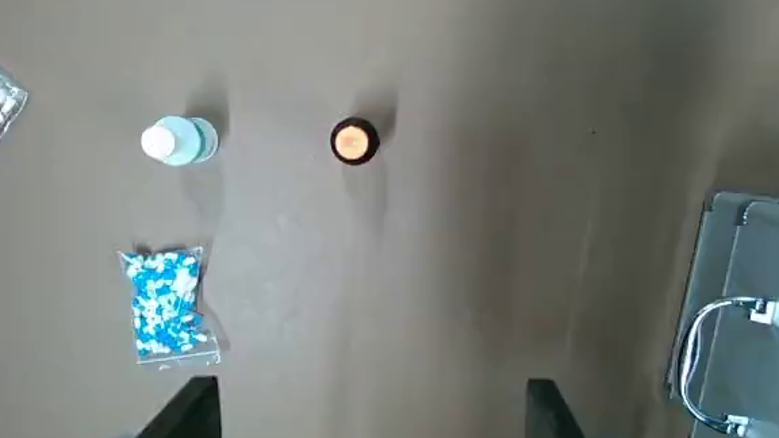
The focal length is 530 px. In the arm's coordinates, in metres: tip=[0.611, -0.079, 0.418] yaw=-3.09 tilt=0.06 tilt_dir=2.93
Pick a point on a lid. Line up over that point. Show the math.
Lid: pixel (156, 141)
Spot straight below the gripper: (382, 209)
Gap right in the image ≈ -0.194 m
Gap up in the image ≈ 0.075 m
Image right, in the arm's axes = (cos(yaw), sin(yaw)) = (cos(-3.09), sin(-3.09)) = (-0.999, -0.052)
Image up, in the arm's axes = (-sin(yaw), cos(yaw)) = (0.052, -0.999)
Move = gap right × image right + gap up × image up = -0.194 × (-0.999, -0.052) + 0.075 × (0.052, -0.999) = (0.198, -0.065) m
Goal = tip + move = (0.611, -0.079) + (0.198, -0.065) = (0.809, -0.144) m
Length of the move = √(0.198² + (-0.065)²) = 0.208 m
Already lined up (within 0.02 m)? 0.208 ≥ 0.02, so no
